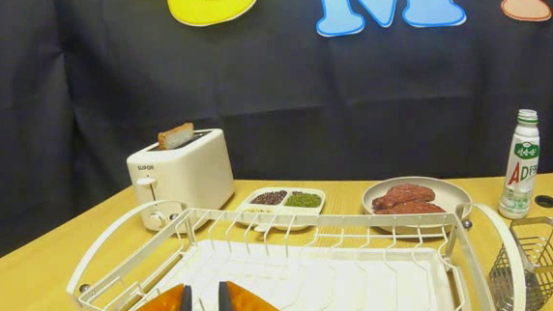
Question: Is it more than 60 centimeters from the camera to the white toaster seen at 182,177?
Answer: no

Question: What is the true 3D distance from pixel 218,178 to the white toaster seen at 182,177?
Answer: 12 centimeters

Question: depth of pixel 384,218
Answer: 39 centimeters

